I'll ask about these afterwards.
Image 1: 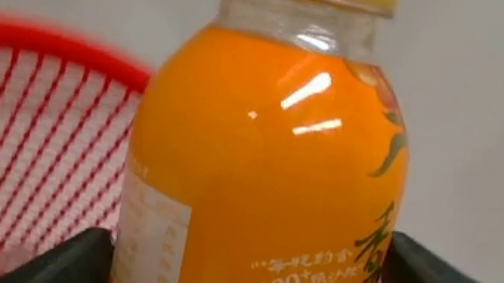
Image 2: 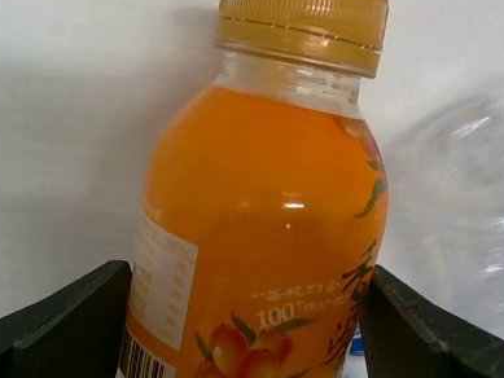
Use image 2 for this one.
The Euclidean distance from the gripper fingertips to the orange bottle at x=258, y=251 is 4.5 centimetres.
